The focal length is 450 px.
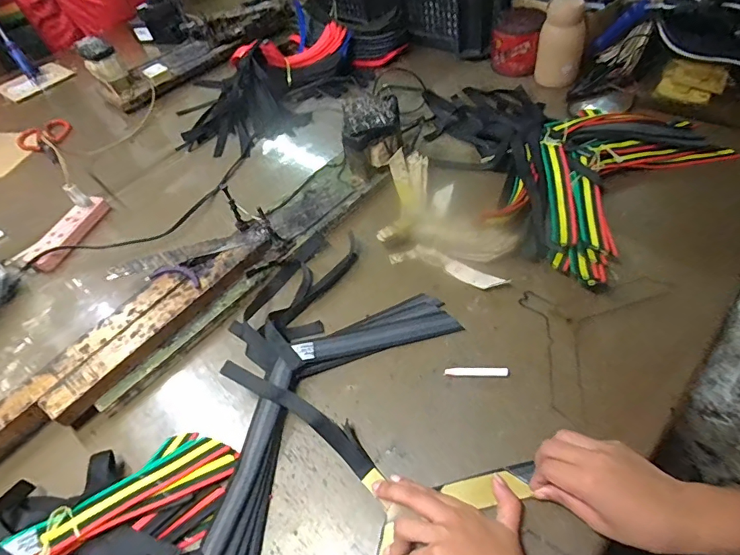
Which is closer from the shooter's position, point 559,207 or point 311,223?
point 559,207

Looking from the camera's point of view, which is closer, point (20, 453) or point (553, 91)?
point (20, 453)

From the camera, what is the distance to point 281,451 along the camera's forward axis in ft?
1.557

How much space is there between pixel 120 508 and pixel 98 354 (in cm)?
18.6

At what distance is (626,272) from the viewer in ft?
1.739

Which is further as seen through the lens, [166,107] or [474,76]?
[166,107]

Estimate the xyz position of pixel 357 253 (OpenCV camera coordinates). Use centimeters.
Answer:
(-1.7, -3.4, 63.5)

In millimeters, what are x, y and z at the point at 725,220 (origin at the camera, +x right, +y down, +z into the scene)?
(528, -84, 635)

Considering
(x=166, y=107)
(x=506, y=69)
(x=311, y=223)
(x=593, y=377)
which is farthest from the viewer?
(x=166, y=107)

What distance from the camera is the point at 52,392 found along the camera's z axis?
0.519 meters

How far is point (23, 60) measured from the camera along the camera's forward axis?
3.989 ft

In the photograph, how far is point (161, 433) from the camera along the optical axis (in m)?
0.512

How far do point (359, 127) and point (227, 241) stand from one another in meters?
0.246

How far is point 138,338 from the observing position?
0.549 m

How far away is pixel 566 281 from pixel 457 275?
135 mm

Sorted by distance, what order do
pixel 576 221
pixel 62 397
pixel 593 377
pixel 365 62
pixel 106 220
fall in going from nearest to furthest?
1. pixel 593 377
2. pixel 62 397
3. pixel 576 221
4. pixel 106 220
5. pixel 365 62

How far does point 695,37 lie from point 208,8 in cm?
196.7

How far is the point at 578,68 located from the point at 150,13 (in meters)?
1.141

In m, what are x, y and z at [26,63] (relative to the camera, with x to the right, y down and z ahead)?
(-0.887, -0.555, 1.211)

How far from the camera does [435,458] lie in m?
0.445

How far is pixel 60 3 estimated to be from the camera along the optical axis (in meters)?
1.417

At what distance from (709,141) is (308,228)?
62.3cm

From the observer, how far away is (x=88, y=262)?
72.9 centimetres
